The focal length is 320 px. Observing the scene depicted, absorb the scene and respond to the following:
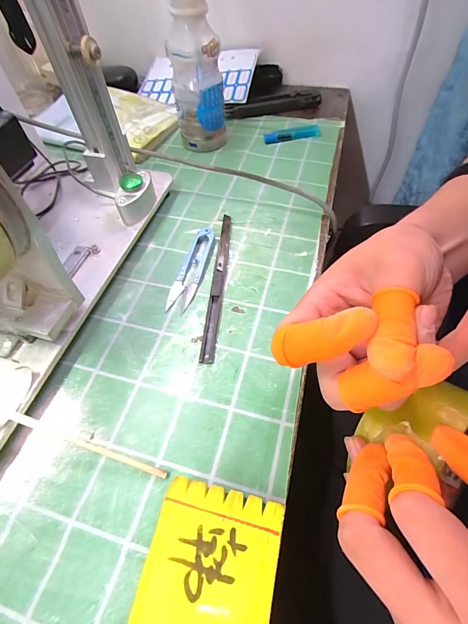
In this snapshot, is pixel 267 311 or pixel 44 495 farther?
pixel 267 311

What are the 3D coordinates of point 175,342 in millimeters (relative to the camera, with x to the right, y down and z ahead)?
(-50, 26, 272)

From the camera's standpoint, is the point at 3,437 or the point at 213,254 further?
the point at 213,254

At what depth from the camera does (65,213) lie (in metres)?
0.34

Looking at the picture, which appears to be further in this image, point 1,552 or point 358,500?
point 1,552

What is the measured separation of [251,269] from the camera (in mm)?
315

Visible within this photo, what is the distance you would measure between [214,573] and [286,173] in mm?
396

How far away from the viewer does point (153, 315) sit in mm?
290

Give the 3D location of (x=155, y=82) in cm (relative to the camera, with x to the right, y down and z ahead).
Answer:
(-13.2, -38.9, 54.2)

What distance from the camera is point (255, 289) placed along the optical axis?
0.30m

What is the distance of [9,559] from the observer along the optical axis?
0.19 meters

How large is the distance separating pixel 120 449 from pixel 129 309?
122 millimetres

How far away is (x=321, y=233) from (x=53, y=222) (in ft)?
0.93

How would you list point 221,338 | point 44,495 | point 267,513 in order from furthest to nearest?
point 221,338
point 44,495
point 267,513

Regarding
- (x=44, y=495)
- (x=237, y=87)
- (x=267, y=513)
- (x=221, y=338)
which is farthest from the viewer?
(x=237, y=87)

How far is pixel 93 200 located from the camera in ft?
1.16

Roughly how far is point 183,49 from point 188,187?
0.457 feet

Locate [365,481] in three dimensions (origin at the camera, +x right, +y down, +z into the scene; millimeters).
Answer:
(67, 87, 164)

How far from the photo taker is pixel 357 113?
0.56 meters

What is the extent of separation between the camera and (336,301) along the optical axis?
0.19m

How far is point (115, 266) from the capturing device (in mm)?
301

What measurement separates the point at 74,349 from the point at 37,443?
0.252 ft

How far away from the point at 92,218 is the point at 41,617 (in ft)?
1.03
